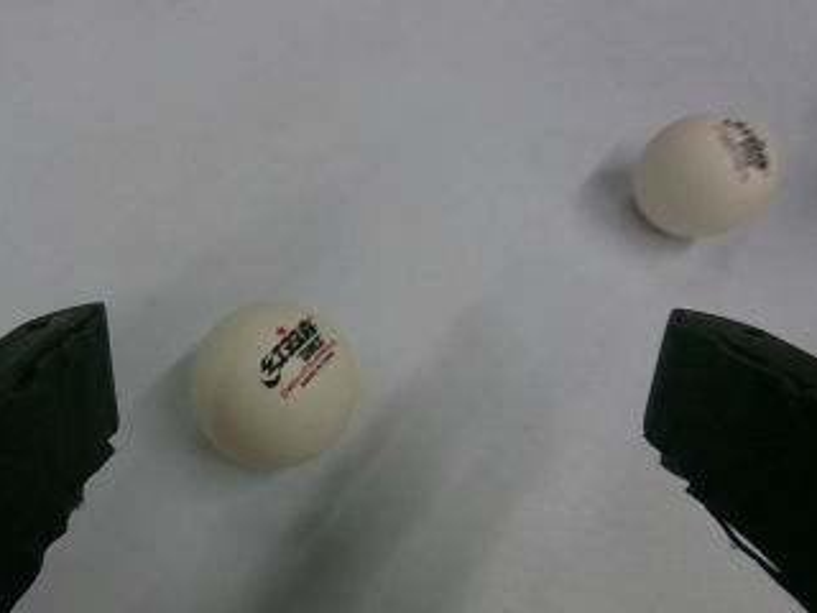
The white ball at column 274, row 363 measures 37 millimetres across.
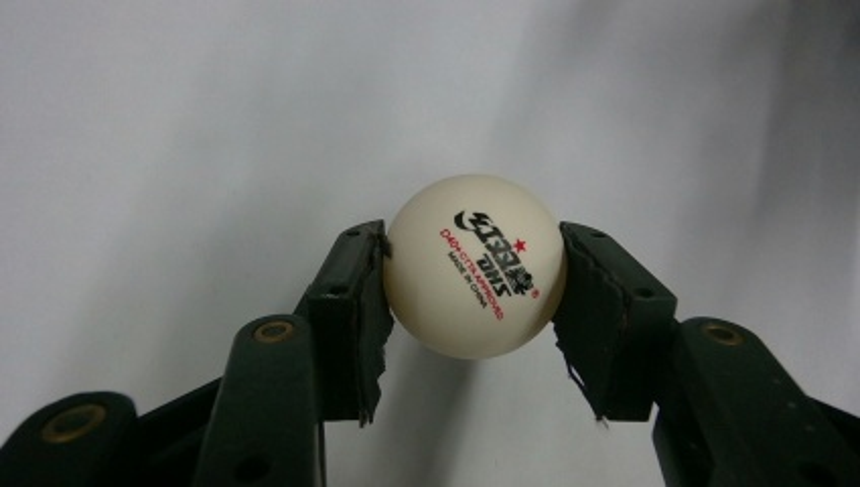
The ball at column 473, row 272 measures 33 millimetres across.
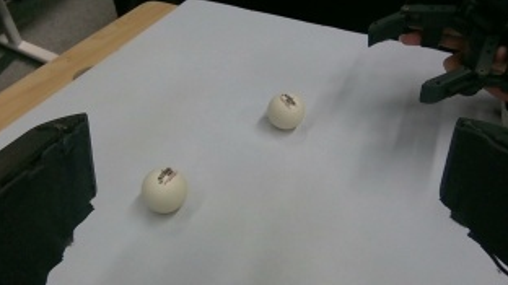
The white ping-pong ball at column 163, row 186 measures 37 millimetres across.
